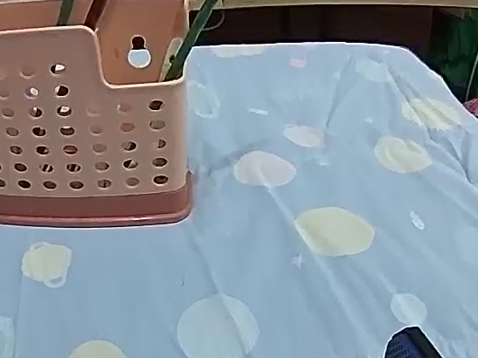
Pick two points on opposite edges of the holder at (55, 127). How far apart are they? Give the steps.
Physical size ≈ 16.0 cm
Edges: (44, 0), (50, 225)
Apparent size = √((50 − 44)² + (225 − 0)²) = 225 px
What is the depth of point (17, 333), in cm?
30.4
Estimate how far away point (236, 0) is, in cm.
69.7
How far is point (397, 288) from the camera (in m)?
0.31
